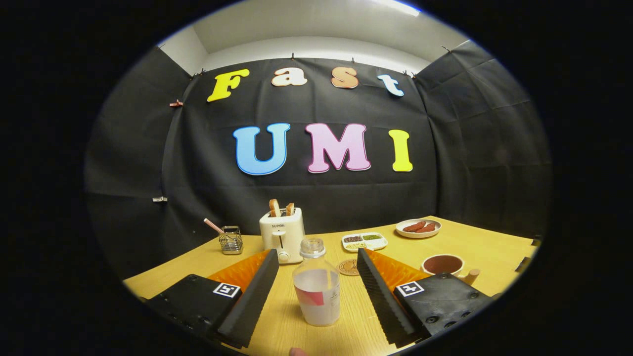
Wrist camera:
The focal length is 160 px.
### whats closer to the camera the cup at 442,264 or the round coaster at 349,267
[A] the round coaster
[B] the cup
B

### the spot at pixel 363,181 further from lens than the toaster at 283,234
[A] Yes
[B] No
A

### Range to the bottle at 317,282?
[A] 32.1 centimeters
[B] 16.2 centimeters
B

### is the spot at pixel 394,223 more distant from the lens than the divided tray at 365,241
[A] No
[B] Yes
B

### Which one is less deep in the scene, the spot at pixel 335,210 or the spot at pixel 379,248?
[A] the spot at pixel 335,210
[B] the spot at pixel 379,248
B

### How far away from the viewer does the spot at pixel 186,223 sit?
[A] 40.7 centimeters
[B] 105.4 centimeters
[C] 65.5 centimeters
C

